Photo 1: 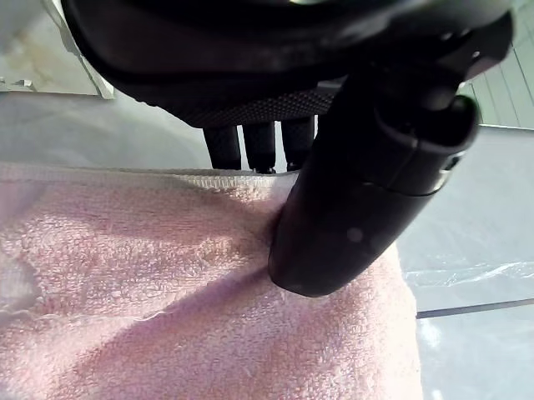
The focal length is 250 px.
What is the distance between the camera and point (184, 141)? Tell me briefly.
Its depth is about 24.5cm.
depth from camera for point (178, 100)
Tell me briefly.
The camera is 6.1cm from point (178, 100).
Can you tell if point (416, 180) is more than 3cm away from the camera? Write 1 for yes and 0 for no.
1
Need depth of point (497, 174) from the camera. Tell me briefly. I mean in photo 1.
Somewhere near 34.9cm.
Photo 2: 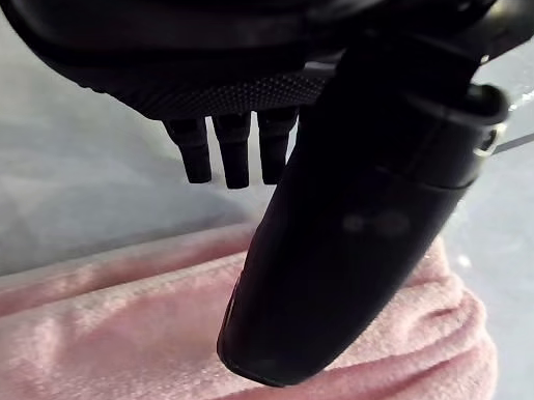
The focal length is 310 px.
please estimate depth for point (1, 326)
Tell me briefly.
13.3cm, roughly.
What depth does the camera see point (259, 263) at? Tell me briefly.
I'd estimate 6.2cm.
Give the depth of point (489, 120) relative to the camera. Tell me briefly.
Roughly 4.5cm.
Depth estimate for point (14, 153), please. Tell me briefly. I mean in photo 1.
20.4cm or so.
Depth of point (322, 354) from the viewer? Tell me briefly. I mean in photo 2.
Point (322, 354) sits about 6.7cm away.
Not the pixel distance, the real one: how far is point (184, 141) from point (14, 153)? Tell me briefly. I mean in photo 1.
Close to 13.4cm.
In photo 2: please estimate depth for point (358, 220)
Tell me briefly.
Roughly 5.1cm from the viewpoint.
